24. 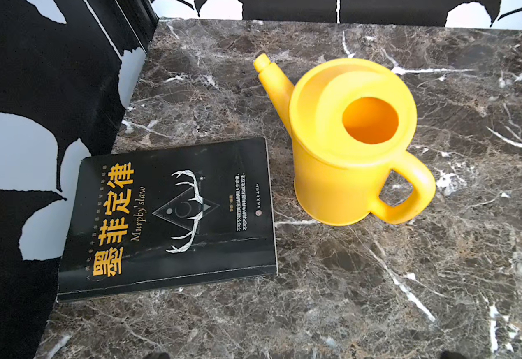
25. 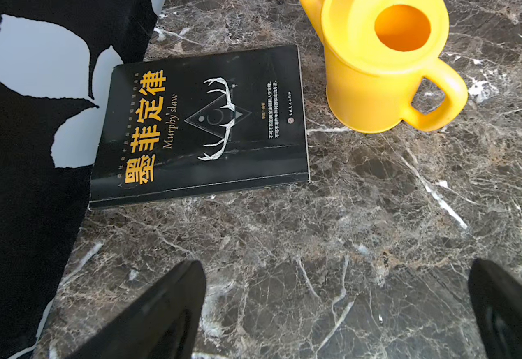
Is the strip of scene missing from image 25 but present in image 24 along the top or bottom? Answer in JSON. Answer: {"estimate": "top"}
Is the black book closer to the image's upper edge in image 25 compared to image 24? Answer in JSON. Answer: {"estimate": "yes"}
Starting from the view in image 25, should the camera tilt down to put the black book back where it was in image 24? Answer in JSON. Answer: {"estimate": "no"}
